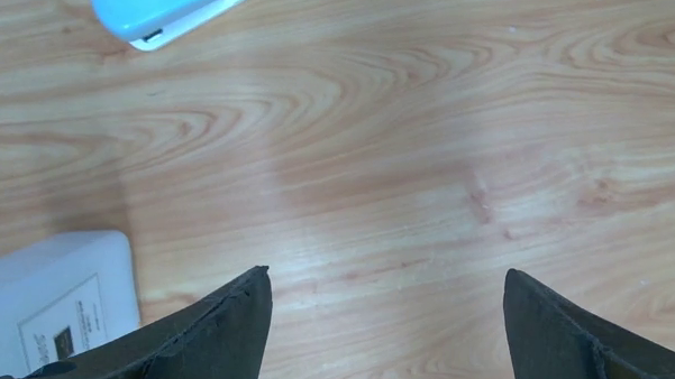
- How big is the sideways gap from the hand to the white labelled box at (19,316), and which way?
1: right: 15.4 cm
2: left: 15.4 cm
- 2
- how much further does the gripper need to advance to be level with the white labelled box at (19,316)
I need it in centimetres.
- 1.4 cm
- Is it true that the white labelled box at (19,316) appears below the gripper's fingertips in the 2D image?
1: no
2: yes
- 2
